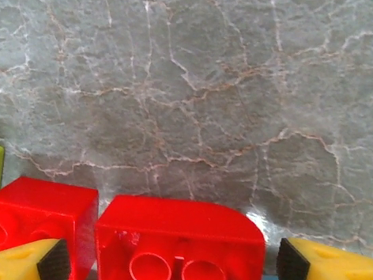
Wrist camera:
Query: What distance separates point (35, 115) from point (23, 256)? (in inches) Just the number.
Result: 1.9
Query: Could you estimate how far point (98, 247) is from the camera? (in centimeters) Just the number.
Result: 9.0
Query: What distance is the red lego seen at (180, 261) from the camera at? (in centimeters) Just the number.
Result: 9.6
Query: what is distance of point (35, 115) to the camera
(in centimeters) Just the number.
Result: 10.5
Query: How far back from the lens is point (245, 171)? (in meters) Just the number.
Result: 0.102
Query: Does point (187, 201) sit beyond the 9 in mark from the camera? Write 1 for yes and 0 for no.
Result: 0
